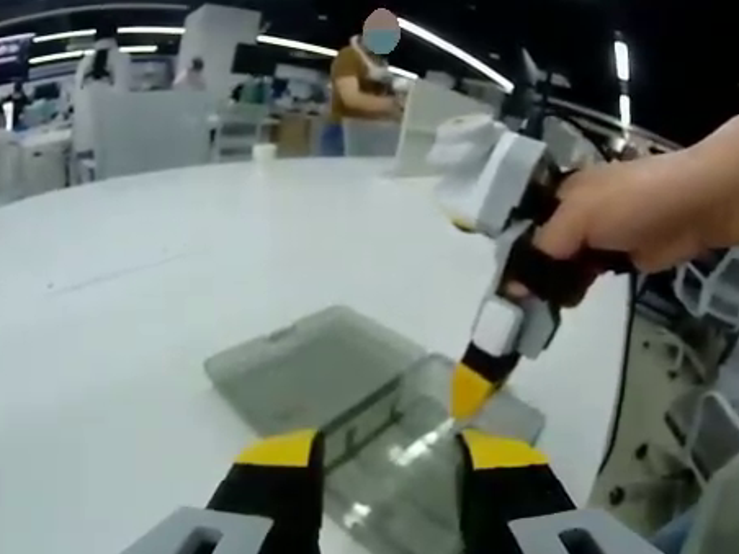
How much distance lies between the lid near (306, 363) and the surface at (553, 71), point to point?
It comes to 219.5 in.
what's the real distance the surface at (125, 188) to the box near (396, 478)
Somewhere around 35.3 in.
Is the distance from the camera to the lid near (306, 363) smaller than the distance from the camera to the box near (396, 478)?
no
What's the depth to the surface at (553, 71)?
Its depth is about 156.5 in.
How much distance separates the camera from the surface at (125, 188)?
Approximately 28.1 in.
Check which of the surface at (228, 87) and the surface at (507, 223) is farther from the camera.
The surface at (228, 87) is farther.
